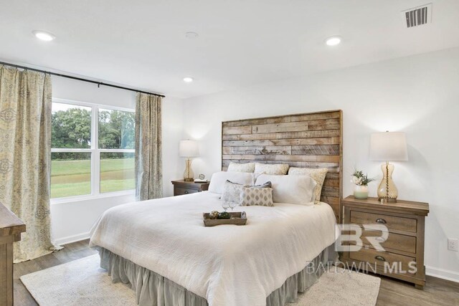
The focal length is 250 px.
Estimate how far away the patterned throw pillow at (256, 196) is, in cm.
286.0
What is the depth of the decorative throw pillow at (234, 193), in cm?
308.4
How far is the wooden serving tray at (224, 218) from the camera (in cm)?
209.8
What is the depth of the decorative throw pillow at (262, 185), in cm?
304.3
